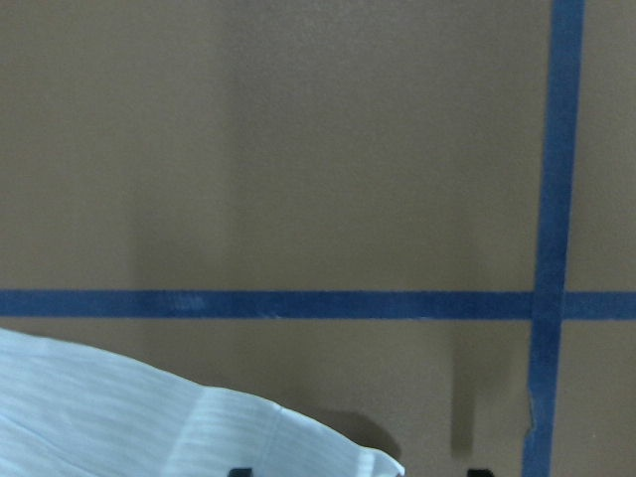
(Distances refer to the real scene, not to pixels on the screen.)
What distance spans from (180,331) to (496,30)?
5.66 inches

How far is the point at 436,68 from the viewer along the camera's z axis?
146 mm

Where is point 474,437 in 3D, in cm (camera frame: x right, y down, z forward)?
(5.5, 7.1, 16.2)

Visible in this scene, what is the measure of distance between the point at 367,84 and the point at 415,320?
0.08 metres

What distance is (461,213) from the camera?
15.2cm

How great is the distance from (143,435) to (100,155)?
99 millimetres

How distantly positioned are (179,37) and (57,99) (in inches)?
1.80

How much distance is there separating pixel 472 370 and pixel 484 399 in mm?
12

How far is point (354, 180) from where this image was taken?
152 mm

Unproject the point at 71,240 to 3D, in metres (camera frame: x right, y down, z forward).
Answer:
(-0.085, 0.001, 0.157)

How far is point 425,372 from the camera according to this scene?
159mm

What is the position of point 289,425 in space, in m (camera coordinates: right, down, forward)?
(-0.010, 0.066, 0.160)

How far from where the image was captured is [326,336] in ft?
0.52

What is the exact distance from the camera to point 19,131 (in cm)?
15.2

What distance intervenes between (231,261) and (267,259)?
1.3cm

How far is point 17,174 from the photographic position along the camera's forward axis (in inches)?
6.08

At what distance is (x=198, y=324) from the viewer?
0.523 feet

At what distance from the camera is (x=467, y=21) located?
144mm
